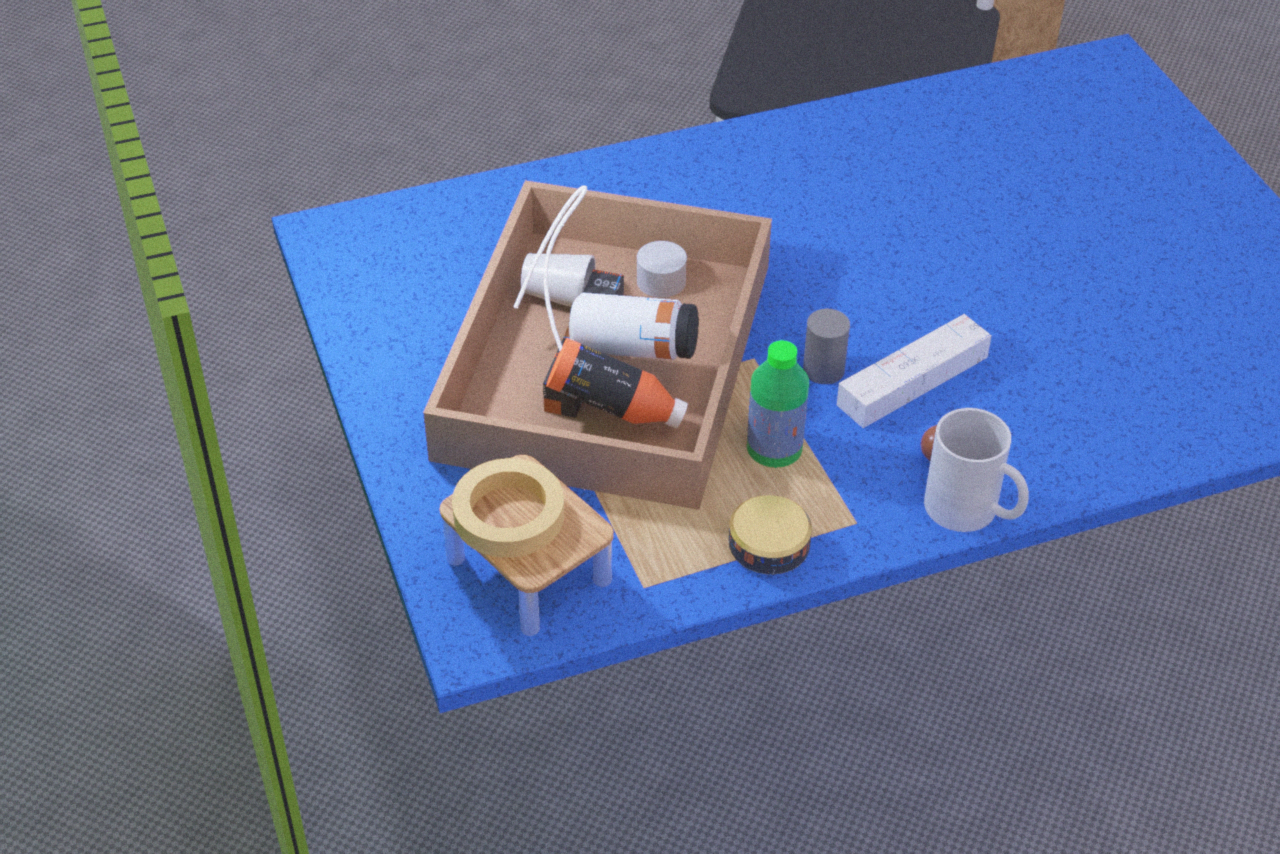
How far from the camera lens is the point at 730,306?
2.25 meters

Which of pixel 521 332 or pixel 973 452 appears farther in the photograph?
pixel 521 332

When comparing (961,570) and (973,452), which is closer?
(973,452)

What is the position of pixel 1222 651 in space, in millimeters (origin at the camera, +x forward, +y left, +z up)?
(2931, -891, -343)

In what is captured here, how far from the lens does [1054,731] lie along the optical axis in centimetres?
282.6

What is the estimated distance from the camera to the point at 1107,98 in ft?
8.33

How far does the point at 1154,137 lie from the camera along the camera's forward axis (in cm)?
248.1

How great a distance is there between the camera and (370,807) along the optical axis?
2728mm

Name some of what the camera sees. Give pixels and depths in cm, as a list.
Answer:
- box [913, 370]: 212.7 cm
- bottle [777, 408]: 200.6 cm

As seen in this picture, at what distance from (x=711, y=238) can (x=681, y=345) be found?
0.26 meters

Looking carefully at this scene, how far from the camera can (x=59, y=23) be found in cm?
406.7

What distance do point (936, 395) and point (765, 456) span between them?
22.7cm

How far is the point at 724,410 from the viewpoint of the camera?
2102 mm

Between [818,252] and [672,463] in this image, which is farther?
[818,252]

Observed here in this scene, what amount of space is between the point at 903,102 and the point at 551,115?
1440 millimetres

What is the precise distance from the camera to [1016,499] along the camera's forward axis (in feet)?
6.70

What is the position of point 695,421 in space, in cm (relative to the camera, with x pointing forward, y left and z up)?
(211.5, -6.1, 0.6)

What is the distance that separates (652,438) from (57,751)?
3.931ft
